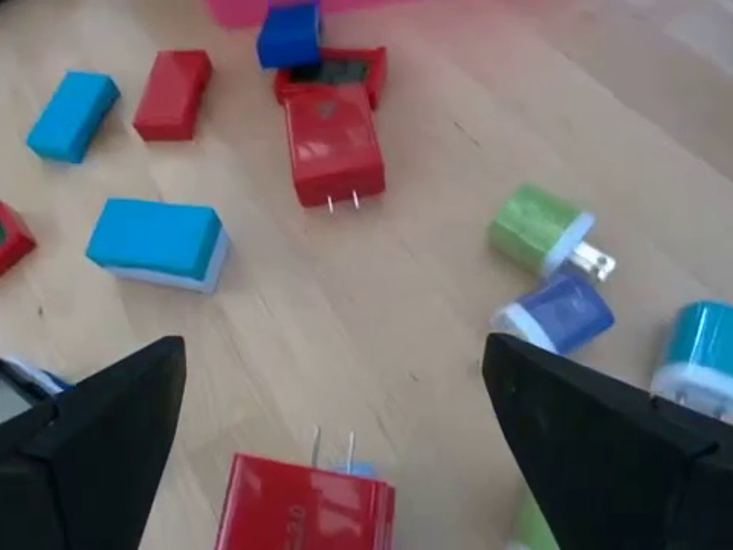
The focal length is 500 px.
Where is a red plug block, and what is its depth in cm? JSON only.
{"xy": [179, 77], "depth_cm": 30.7}
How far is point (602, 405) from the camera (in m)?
0.07
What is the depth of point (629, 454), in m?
0.07
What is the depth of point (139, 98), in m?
0.33
